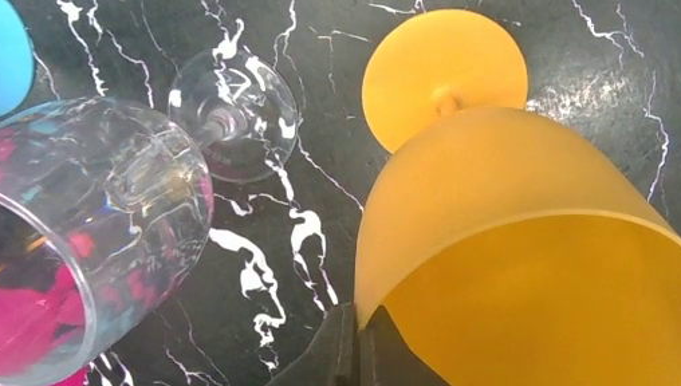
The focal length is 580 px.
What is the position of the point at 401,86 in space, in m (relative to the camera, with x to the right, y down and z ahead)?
(0.027, -0.046, 0.258)

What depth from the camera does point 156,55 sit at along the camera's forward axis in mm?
301

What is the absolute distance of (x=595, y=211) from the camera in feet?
0.351

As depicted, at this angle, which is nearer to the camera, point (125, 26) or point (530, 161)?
point (530, 161)

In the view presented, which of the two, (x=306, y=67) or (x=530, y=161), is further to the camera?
(x=306, y=67)

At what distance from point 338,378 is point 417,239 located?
0.037m

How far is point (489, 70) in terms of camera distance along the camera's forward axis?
0.834ft

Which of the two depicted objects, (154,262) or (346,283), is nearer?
(154,262)

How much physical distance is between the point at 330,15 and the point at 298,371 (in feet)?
0.707

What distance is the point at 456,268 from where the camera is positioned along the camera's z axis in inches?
6.92

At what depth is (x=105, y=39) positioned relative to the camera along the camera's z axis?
303 millimetres

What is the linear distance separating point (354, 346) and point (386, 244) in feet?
0.084

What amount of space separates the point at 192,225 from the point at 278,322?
0.175 meters

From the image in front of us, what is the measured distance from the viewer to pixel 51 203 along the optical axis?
0.441 feet

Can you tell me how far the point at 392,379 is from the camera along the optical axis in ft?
0.292

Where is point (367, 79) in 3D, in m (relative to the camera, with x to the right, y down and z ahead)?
(0.012, -0.049, 0.260)

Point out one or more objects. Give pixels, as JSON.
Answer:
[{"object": "clear glass", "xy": [39, 251]}]

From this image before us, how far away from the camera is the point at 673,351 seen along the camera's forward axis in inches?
5.20
